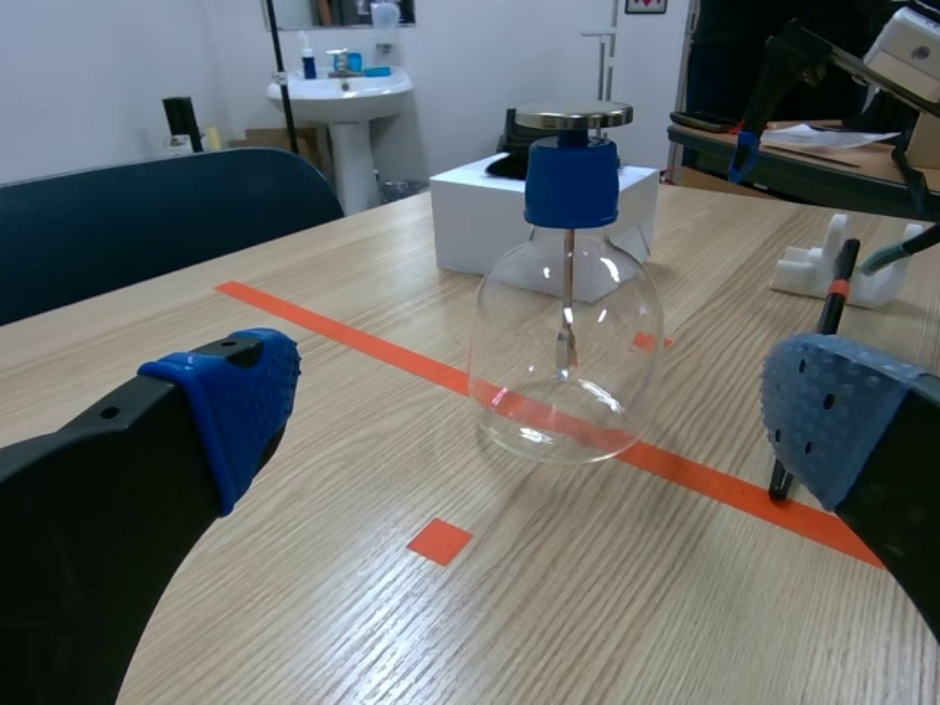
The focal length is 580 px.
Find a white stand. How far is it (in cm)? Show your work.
Position in the image: (354, 162)
Edges: (335, 170), (373, 165)
Span in pixels = √((373 - 335)² + (170 - 165)²) = 38 px
Actual span ≈ 16.2 cm
Depth = focal length · actual span / span in pixels = 580 · 16.2 / 38 = 247.3 cm
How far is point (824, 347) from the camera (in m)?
0.090
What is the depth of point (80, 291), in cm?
48.7
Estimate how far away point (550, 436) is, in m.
0.258
